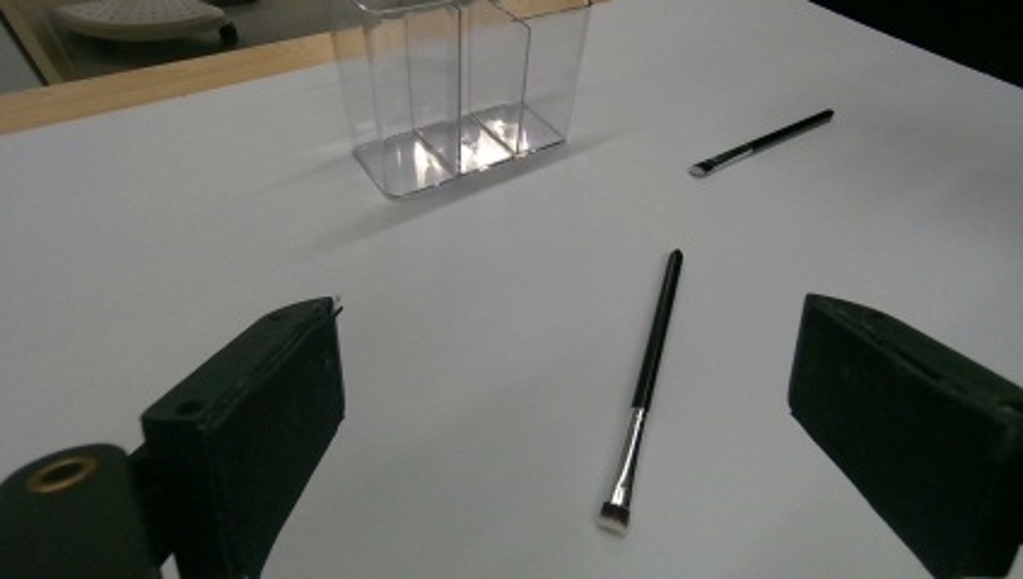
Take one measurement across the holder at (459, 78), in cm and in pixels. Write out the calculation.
Real size ≈ 13.2 cm
Opposite edges: (343, 98), (573, 98)
Size in the image = 573 - 343 = 230 px
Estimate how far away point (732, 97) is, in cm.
40.2
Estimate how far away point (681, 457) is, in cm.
20.4
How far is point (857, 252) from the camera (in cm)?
29.3
